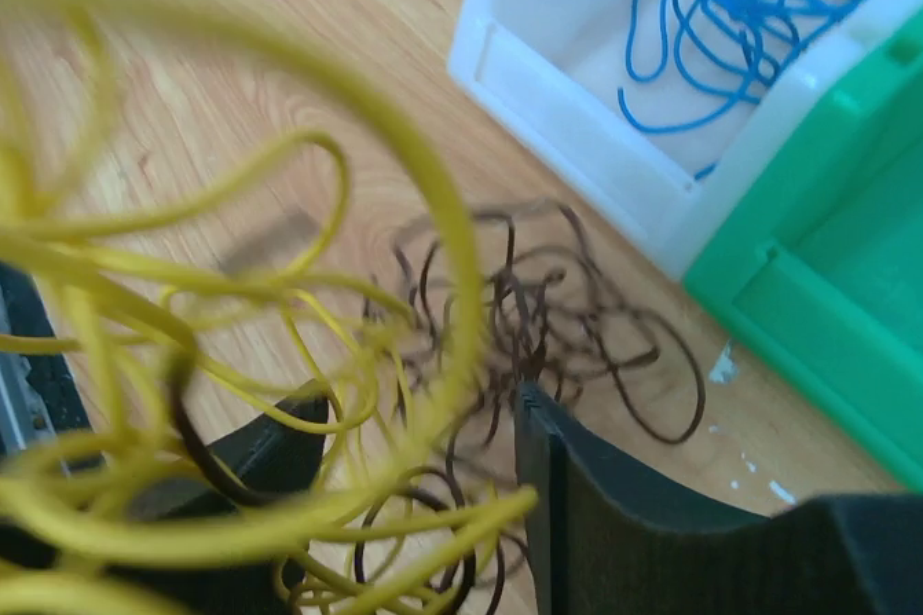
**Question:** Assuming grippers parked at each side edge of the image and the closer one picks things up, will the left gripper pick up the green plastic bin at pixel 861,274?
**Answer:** no

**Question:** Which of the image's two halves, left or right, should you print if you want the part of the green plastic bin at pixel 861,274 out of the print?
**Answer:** left

